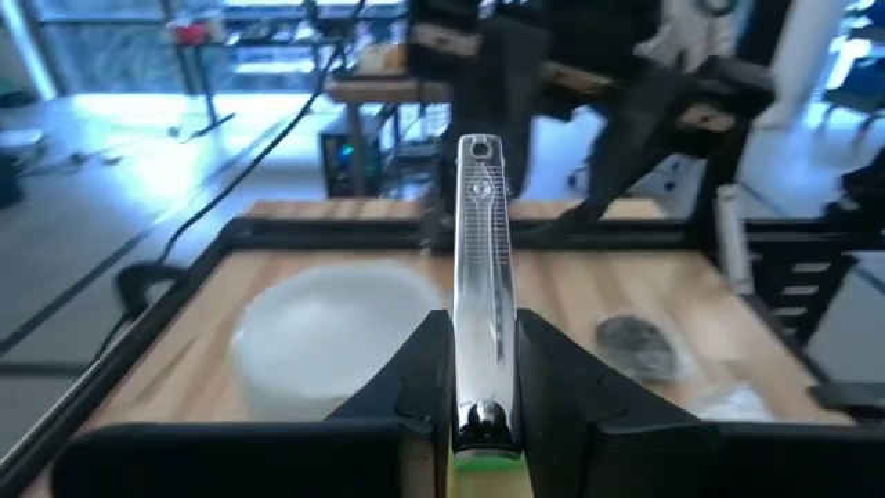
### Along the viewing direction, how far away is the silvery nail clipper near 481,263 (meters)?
~0.108 meters

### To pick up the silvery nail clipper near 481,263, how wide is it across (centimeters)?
~1.4 centimeters

